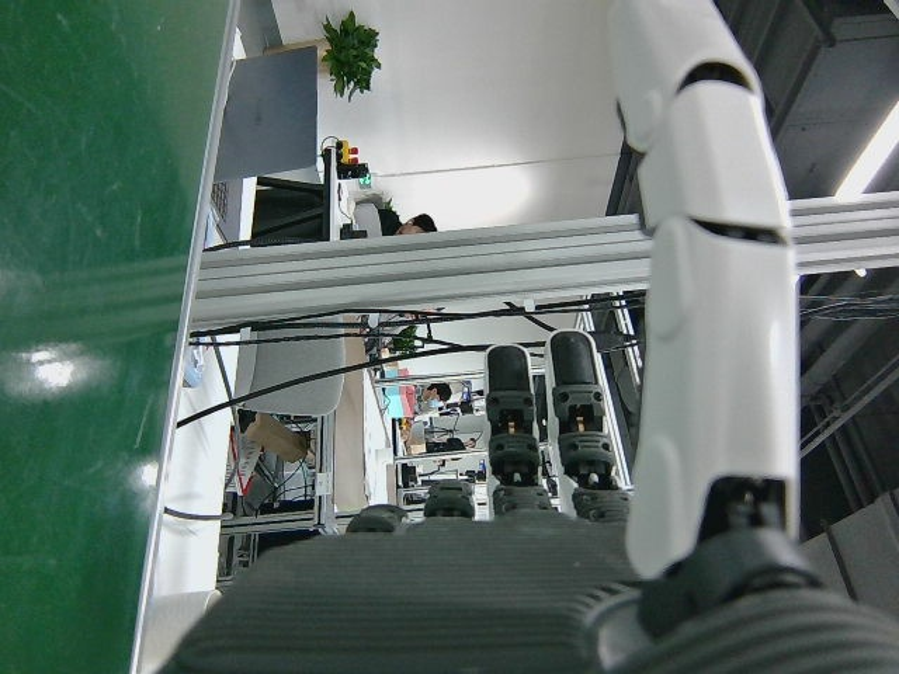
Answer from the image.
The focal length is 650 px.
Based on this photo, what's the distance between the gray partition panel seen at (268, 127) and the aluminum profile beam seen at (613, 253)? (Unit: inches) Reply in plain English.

The real-world distance between the gray partition panel seen at (268, 127) and the aluminum profile beam seen at (613, 253) is approximately 34.5 inches.

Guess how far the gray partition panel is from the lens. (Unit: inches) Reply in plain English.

Measured from the camera, the gray partition panel is 47.2 inches away.

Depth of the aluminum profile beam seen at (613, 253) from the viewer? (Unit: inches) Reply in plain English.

The z-distance from the camera to the aluminum profile beam seen at (613, 253) is 20.9 inches.

